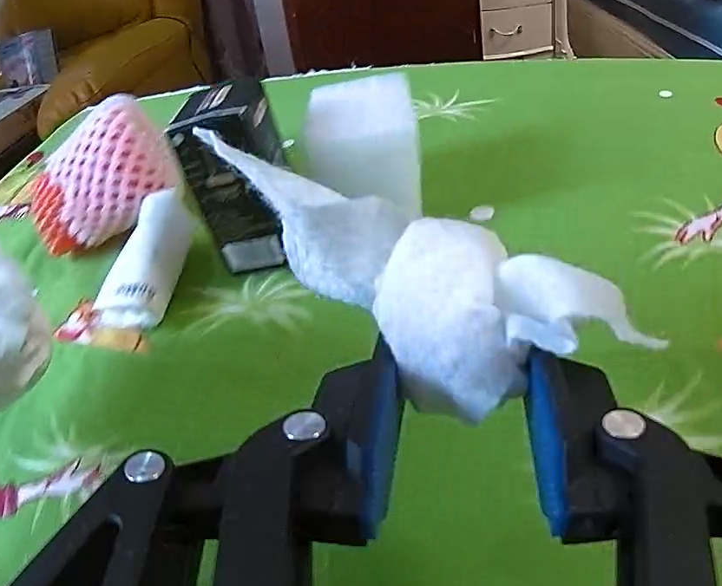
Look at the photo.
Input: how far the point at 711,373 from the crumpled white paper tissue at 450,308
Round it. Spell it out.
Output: five inches
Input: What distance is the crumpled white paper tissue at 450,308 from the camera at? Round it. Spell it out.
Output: four inches
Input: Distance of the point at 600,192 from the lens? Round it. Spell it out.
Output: ten inches
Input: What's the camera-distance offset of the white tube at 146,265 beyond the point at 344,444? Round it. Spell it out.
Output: seven inches
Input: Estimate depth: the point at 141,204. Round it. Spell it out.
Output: eleven inches
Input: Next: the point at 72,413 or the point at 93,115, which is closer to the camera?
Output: the point at 72,413
